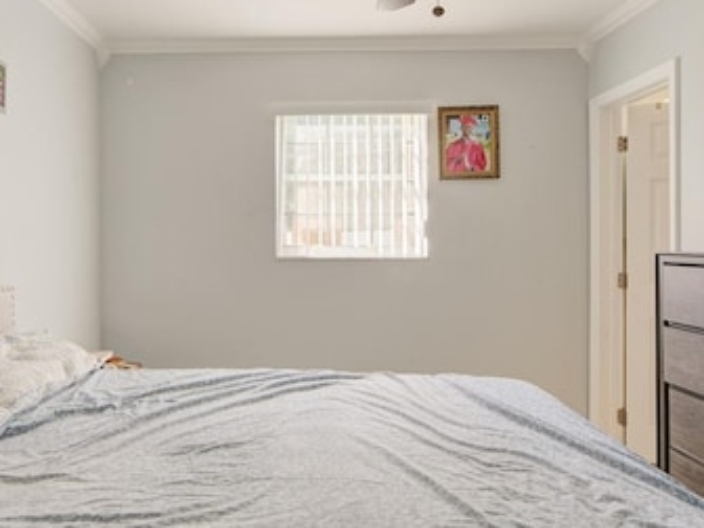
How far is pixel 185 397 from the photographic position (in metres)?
1.94

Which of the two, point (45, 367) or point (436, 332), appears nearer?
point (45, 367)

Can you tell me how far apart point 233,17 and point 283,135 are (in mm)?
799

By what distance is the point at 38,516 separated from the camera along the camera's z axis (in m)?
1.07

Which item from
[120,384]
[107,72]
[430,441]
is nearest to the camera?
[430,441]

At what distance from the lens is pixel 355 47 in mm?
3687

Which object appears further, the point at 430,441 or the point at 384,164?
the point at 384,164

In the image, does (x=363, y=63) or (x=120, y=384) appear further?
(x=363, y=63)

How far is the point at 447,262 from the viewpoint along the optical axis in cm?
377

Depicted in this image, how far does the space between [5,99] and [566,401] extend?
351 cm

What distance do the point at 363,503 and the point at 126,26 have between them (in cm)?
311

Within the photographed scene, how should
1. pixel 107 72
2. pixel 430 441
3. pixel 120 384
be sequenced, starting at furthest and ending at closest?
1. pixel 107 72
2. pixel 120 384
3. pixel 430 441

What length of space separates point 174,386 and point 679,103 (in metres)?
2.59

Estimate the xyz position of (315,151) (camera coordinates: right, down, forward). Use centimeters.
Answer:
(-25, -72, 379)

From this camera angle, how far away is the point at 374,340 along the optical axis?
3770 mm

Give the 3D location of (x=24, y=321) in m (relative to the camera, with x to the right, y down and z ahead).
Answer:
(-1.56, 0.27, 2.69)

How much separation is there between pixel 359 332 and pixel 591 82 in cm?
207

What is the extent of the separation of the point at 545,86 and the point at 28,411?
3371 millimetres

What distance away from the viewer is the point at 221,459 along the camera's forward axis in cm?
142

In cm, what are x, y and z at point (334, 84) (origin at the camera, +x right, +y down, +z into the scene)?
(-13, -113, 372)

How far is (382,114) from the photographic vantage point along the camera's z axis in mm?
3754

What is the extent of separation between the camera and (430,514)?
1.17m

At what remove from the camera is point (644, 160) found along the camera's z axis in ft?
12.0
